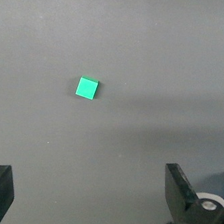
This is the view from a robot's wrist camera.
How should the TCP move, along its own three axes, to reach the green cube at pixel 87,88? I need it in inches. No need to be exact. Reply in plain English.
The TCP reaches the green cube at pixel 87,88 after a tool-frame translation of 1 inch left, 1 inch up and 14 inches forward.
